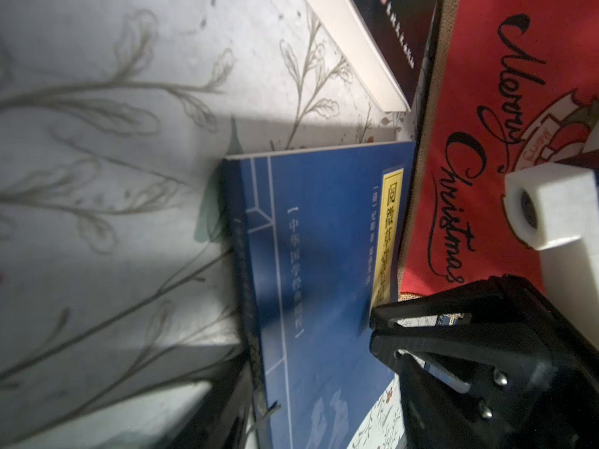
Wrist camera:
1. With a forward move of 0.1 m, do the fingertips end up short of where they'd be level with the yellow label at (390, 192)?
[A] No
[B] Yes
[A] No
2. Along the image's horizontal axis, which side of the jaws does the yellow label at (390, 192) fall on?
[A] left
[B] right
[B] right
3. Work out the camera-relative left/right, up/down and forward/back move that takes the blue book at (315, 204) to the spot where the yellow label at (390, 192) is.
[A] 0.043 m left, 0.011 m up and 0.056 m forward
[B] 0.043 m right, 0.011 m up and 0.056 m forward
[B] 0.043 m right, 0.011 m up and 0.056 m forward
